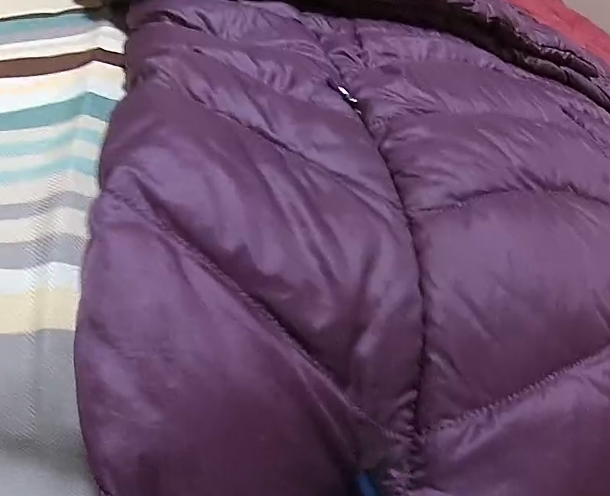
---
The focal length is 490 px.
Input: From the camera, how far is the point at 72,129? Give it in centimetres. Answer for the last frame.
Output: 15.1 centimetres
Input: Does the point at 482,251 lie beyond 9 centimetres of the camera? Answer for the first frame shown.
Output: yes
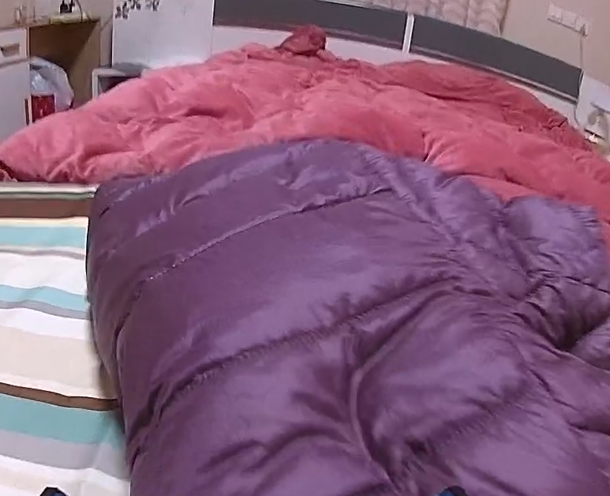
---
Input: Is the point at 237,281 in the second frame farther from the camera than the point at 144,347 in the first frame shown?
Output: yes
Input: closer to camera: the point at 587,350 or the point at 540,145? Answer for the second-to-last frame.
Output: the point at 587,350
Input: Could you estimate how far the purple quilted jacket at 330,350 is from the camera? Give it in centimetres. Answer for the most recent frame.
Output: 15.0 centimetres
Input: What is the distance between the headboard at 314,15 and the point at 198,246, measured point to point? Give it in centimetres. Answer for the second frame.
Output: 232.7 centimetres
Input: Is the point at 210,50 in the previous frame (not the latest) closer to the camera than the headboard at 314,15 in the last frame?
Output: yes
